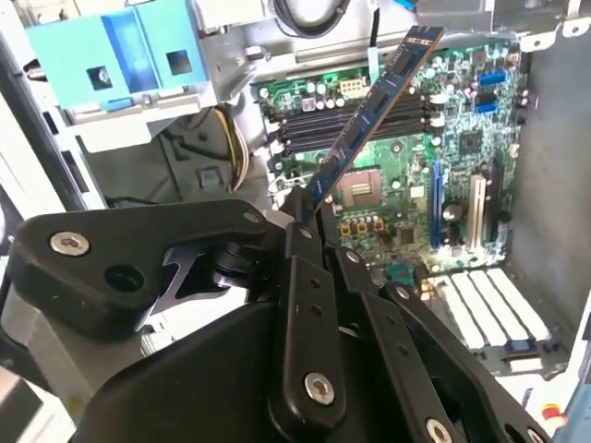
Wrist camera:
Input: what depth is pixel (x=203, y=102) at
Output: 20 centimeters
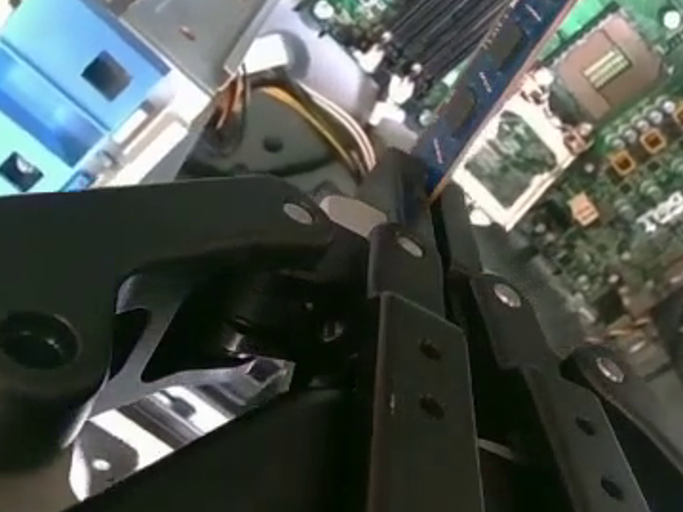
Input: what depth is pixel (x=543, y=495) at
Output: 8 centimeters
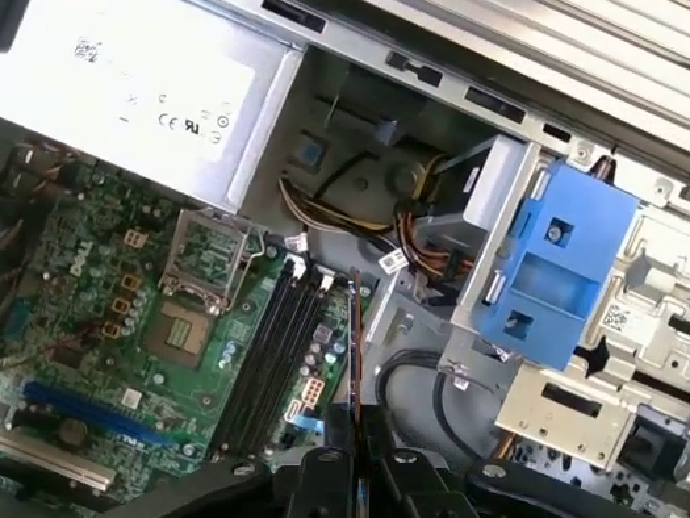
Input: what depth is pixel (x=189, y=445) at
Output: 37 centimeters
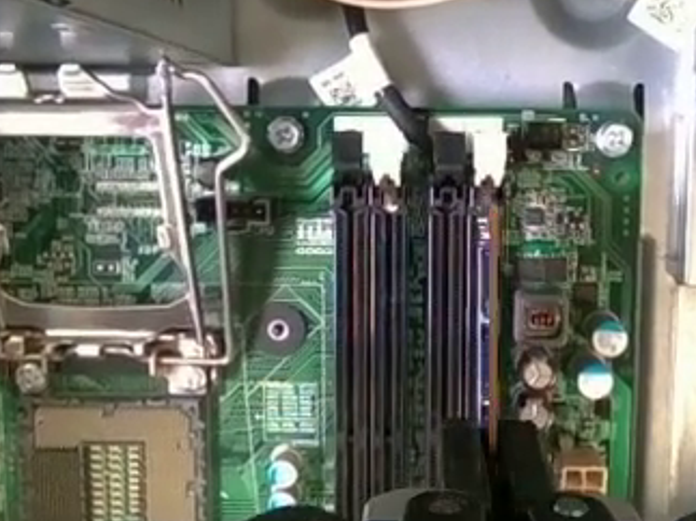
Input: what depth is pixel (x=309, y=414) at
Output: 20 centimeters
